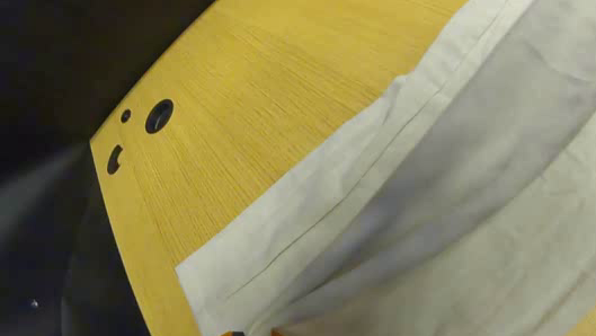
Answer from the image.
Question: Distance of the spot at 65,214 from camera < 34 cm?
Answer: no

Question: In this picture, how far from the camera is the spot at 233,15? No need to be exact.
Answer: 43 cm

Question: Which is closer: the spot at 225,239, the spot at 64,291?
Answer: the spot at 225,239

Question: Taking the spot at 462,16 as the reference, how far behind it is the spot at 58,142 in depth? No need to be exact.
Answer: 21 cm

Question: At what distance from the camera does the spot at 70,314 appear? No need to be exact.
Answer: 43 cm

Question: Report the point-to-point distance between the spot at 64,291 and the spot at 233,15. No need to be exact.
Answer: 52 cm

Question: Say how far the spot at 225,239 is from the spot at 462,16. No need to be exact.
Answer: 28 cm

